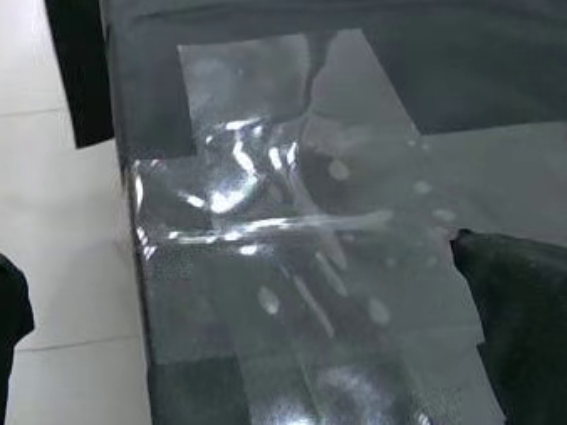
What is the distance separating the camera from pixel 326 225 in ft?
0.55

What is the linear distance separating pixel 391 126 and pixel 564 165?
0.142 feet

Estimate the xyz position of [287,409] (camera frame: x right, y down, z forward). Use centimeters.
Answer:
(0.1, 3.8, 13.4)

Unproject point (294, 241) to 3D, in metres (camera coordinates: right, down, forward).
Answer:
(0.002, 0.007, 0.163)

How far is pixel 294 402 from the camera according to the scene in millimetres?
136

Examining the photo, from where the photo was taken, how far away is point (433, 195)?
17.3 cm

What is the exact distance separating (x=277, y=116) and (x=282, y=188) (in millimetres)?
28

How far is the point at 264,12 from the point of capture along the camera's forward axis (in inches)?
8.92

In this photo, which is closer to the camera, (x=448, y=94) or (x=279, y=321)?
(x=279, y=321)

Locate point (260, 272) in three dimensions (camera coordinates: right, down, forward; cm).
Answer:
(-0.5, 1.4, 15.7)

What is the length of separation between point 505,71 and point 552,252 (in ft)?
0.42

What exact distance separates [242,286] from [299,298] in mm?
13

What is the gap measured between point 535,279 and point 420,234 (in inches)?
3.06

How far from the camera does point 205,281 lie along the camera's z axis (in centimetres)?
15.4

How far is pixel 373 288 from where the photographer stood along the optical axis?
155 millimetres

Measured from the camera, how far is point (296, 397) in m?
0.14

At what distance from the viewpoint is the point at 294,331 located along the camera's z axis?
147mm

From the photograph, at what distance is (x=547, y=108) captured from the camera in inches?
7.66

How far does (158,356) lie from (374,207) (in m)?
0.06

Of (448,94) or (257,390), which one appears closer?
(257,390)
